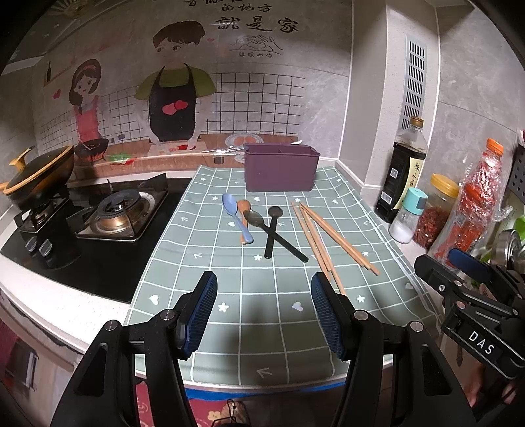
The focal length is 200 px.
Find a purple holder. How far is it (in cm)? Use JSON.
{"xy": [272, 166], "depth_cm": 47.8}
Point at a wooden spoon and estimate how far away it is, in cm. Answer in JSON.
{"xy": [243, 205], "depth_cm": 44.6}
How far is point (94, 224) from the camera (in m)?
0.352
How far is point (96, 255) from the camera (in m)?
0.286
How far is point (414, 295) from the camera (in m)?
0.246
